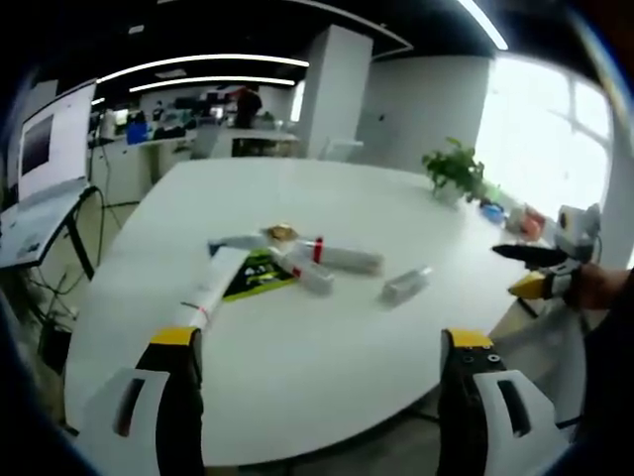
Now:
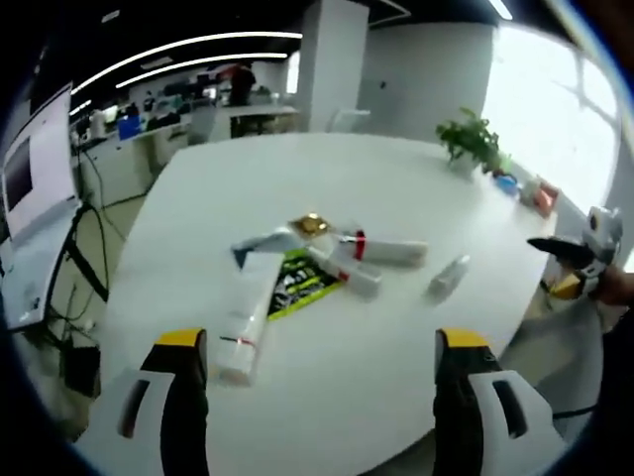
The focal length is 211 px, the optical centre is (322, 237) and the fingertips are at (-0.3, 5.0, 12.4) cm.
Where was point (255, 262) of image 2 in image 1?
[223, 255]
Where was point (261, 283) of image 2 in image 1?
[223, 271]
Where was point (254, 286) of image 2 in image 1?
[217, 271]
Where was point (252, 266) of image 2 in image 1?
[220, 257]
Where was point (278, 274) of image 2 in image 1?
[241, 266]
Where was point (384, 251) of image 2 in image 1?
[340, 256]
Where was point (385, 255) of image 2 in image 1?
[341, 260]
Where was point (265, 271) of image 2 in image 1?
[230, 262]
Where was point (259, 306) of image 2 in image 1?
[217, 289]
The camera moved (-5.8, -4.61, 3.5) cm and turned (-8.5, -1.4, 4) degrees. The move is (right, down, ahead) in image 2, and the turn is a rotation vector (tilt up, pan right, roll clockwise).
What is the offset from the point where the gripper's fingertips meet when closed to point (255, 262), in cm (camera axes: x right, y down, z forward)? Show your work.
Match in image 1: (223, 255)
Lens distortion: small
Corrected for the turn = (223, 255) rotated by (8.5, 1.4, -4) degrees = (230, 230)
Disparity in y = 230 - 262 = -32 px
Pixels from centre = 230 - 237 = -7 px
Depth = (focal length × move down - pixels from centre × move ahead) / disparity = (211 × (-4.61) - (-7) × 3.5) / (-32) = (-972.71 - (-24.5)) / (-32) = -948.21 / (-32) = 29.6 cm
Right of the camera ≈ -9.8 cm
Down from the camera ≈ 3.7 cm
Offset = (right, down, depth) - fingertips = (-9.8, 3.7, 29.6) - (-0.3, 5.0, 12.4) = (-9.5, -1.3, 17.2) cm
Between the fingers? no
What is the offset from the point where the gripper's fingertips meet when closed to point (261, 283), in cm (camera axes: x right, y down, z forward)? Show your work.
Match in image 1: (223, 271)
Lens distortion: small
Corrected for the turn = (223, 271) rotated by (8.5, 1.4, -4) degrees = (232, 246)
Disparity in y = 246 - 283 = -37 px
Pixels from centre = 246 - 237 = 9 px
Depth = (focal length × move down - pixels from centre × move ahead) / disparity = (211 × (-4.61) - 9 × 3.5) / (-37) = (-972.71 - 31.5) / (-37) = -1004.21 / (-37) = 27.1 cm
Right of the camera ≈ -8.1 cm
Down from the camera ≈ 6.2 cm
Offset = (right, down, depth) - fingertips = (-8.1, 6.2, 27.1) - (-0.3, 5.0, 12.4) = (-7.8, 1.2, 14.7) cm
Between the fingers? no
